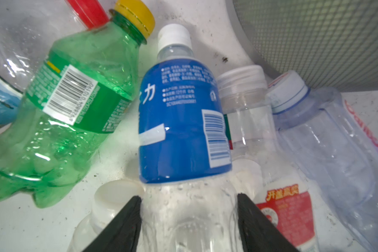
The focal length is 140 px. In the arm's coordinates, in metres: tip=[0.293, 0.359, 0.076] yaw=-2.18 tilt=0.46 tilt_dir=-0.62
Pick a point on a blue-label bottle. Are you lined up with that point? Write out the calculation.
Blue-label bottle: pixel (180, 120)
Going straight down, the gripper lands at: (186, 201)
Error right in the picture: about -0.003 m
Error up in the picture: about 0.050 m
Picture right, in the arm's axes = (cos(yaw), sin(yaw)) = (cos(-2.18), sin(-2.18)) = (-0.572, -0.820)
Picture up, in the arm's axes = (-sin(yaw), cos(yaw)) = (0.820, -0.572)
Move = error right * picture right + error up * picture up = -0.003 * (-0.572, -0.820) + 0.050 * (0.820, -0.572) = (0.043, -0.026) m
Goal = tip + move = (0.293, 0.359) + (0.043, -0.026) = (0.336, 0.333) m
Length of the move = sqrt(0.043^2 + (-0.026)^2) = 0.050 m
Lined up (within 0.02 m)? 0.050 >= 0.02, so no
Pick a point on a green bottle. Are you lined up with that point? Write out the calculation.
Green bottle: pixel (69, 120)
Going straight down, the gripper lands at: (186, 201)
Error right in the picture: about -0.075 m
Error up in the picture: about 0.050 m
Picture right, in the arm's axes = (cos(yaw), sin(yaw)) = (cos(-2.18), sin(-2.18)) = (-0.572, -0.820)
Picture up, in the arm's axes = (-sin(yaw), cos(yaw)) = (0.820, -0.572)
Move = error right * picture right + error up * picture up = -0.075 * (-0.572, -0.820) + 0.050 * (0.820, -0.572) = (0.084, 0.033) m
Goal = tip + move = (0.293, 0.359) + (0.084, 0.033) = (0.377, 0.392) m
Length of the move = sqrt(0.084^2 + 0.033^2) = 0.090 m
Lined up (within 0.02 m)? 0.090 >= 0.02, so no
